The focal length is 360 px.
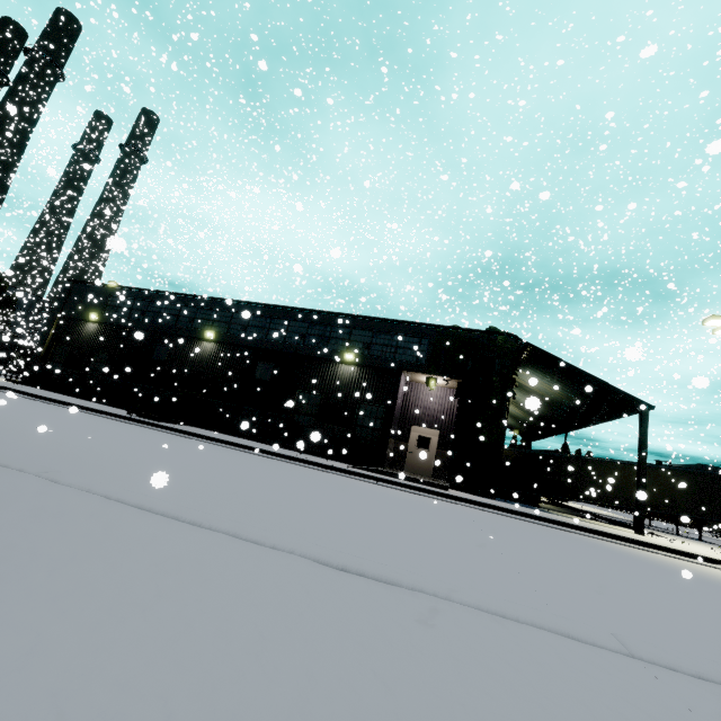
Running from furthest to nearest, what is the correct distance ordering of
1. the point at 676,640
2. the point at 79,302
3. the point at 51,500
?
the point at 79,302, the point at 676,640, the point at 51,500

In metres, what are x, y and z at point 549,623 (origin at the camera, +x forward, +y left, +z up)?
(2.73, -1.43, -2.00)

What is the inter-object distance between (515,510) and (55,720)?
47.5 ft

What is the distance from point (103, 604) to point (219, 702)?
0.85 m

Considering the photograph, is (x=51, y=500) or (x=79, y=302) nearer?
(x=51, y=500)

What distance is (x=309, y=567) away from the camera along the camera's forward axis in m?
2.85

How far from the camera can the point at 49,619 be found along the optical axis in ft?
5.14

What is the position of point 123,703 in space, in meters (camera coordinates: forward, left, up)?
(1.23, 0.81, -1.17)

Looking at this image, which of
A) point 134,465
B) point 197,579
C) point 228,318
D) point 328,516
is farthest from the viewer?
point 228,318

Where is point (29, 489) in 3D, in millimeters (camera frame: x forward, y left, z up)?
(3221, 2954, -1152)

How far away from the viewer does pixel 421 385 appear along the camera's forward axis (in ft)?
66.8

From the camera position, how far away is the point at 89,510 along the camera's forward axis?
118 inches

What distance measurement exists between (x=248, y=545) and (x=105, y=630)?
1512 millimetres

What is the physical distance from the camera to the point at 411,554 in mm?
4938

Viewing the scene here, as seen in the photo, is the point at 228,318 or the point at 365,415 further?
the point at 228,318

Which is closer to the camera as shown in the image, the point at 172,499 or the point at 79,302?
the point at 172,499

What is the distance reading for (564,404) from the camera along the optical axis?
21734 millimetres

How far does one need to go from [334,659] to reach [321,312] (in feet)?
63.9

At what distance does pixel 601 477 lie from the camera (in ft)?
73.8

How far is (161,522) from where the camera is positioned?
3152mm

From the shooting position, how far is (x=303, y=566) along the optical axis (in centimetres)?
284

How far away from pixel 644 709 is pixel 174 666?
2.38m

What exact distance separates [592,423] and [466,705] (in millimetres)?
24222
